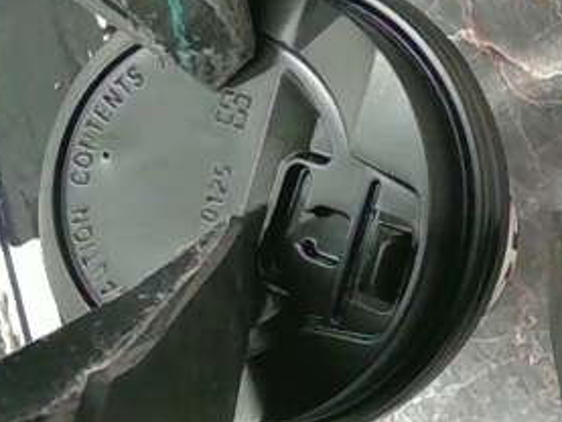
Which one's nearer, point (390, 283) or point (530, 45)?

point (390, 283)

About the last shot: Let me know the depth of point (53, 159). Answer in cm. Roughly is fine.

17

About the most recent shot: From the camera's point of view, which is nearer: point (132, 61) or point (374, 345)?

point (374, 345)

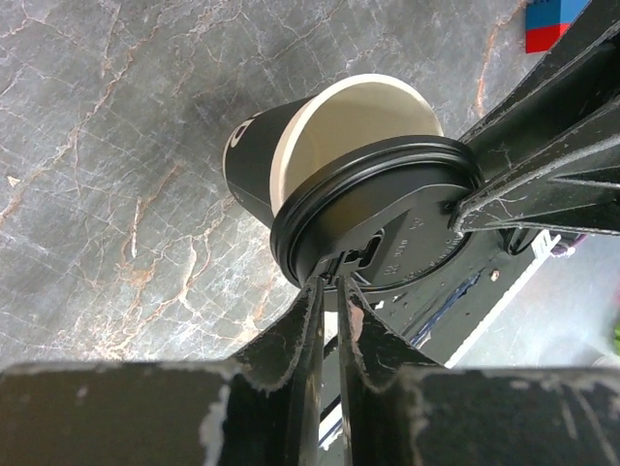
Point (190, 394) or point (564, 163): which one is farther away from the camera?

point (564, 163)

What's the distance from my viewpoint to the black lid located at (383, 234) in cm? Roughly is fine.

15

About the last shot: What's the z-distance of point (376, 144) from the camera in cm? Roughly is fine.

14

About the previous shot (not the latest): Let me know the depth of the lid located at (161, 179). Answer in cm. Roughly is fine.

16

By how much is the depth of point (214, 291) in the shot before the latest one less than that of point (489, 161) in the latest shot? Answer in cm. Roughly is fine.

4

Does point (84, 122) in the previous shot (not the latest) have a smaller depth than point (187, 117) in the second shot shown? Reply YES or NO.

YES.

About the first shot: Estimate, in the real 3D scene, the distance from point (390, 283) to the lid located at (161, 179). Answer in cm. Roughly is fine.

5

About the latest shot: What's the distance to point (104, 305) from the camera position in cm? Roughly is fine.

24

